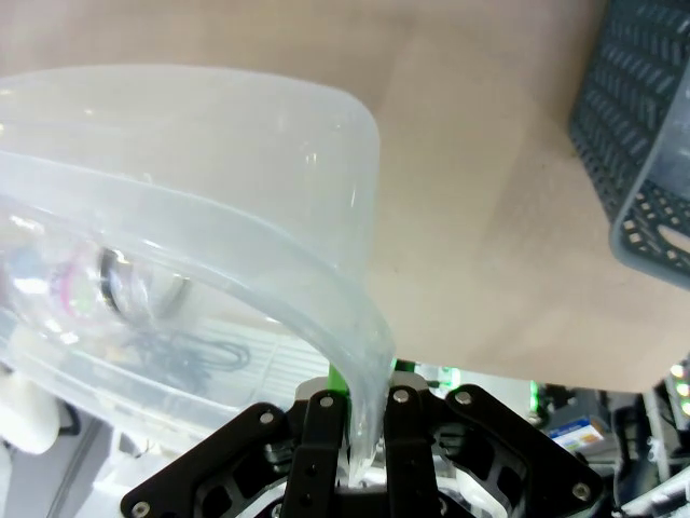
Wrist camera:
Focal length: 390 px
Input: Looking from the camera, how much further away is the spot at (42, 485) than the spot at (263, 22)? A rough figure will do.
Output: In this image, the spot at (42, 485) is behind the spot at (263, 22) by roughly 1819 millimetres.
Input: I'd like the distance from the camera to the spot at (406, 104). A rough figure will do.
Output: From where the picture was taken, the spot at (406, 104) is about 258 millimetres away.
Input: Give the 3D distance separating the spot at (42, 485) and the spot at (640, 406). A rough figure will do.
Output: Straight-line distance, the spot at (42, 485) to the spot at (640, 406): 4266 millimetres.
Input: In this picture, how far from the camera is the spot at (426, 45)? A rough figure will do.
Output: The camera sees the spot at (426, 45) at a depth of 227 millimetres.
Input: Is the distance from the camera to the spot at (640, 406) greater than the distance to the spot at (316, 180)?
Output: Yes
Input: Tell me how far into the scene the spot at (133, 93) sits, measured from the camera. A rough figure will do.
Output: Along the camera's viewing axis, the spot at (133, 93) is 259 millimetres out.
Input: How far off is the spot at (406, 104) from the spot at (133, 93)? A rough figure will do.
Output: Straight-line distance, the spot at (133, 93) to the spot at (406, 104): 214 millimetres.
Input: Report the point-to-point distance between the spot at (426, 45) and the spot at (263, 22). A rough figure will do.
Output: The vector from the spot at (426, 45) to the spot at (263, 22) has a length of 114 millimetres.
